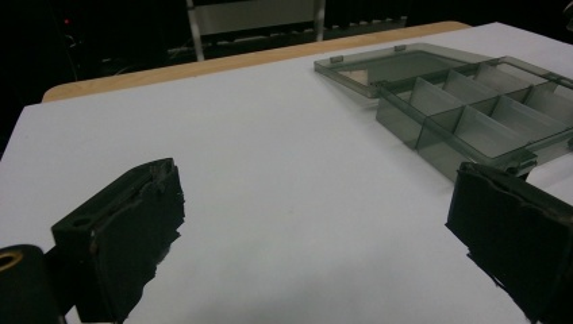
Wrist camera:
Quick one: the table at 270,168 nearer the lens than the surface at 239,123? yes
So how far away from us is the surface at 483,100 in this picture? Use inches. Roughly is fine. 11 inches
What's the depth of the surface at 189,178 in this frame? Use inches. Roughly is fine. 10 inches
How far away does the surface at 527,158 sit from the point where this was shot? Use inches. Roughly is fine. 9 inches
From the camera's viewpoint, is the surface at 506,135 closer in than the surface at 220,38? yes
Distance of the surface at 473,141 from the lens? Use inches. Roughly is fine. 11 inches
